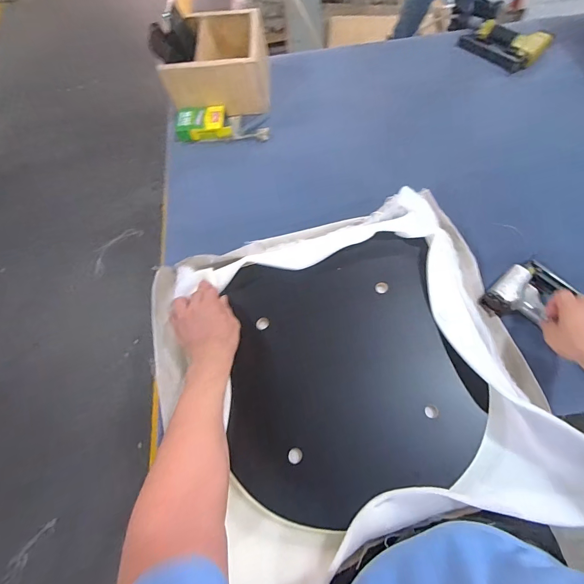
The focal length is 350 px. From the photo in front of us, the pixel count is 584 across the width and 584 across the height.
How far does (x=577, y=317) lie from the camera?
486 mm

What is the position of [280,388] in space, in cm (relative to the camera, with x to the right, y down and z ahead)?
(-1.7, 16.1, 58.4)

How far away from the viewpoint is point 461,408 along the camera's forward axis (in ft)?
1.700

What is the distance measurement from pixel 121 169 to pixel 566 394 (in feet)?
8.018

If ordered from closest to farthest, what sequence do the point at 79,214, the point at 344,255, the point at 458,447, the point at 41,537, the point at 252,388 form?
the point at 458,447 < the point at 252,388 < the point at 344,255 < the point at 41,537 < the point at 79,214

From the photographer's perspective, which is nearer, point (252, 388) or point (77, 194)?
point (252, 388)

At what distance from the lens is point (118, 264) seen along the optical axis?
175.4 cm

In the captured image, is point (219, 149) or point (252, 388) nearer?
point (252, 388)

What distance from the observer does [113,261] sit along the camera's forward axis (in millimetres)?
1752

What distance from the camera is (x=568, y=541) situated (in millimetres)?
961

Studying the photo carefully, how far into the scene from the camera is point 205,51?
910 millimetres

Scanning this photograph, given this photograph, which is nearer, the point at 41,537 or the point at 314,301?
the point at 314,301

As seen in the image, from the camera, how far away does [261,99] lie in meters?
0.875

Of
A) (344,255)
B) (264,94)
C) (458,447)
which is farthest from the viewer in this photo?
(264,94)

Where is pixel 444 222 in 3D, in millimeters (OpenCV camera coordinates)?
(292, -130, 648)

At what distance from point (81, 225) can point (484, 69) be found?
214.4 centimetres

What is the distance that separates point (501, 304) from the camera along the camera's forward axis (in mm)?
608

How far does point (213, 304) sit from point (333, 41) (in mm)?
1694

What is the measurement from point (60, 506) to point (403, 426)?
1529mm

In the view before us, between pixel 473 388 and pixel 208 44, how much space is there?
97.8 centimetres

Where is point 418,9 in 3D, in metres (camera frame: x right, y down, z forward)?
(0.512, -1.135, 1.403)

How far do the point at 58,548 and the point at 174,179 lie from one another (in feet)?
4.701

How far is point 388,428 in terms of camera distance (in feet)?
1.763
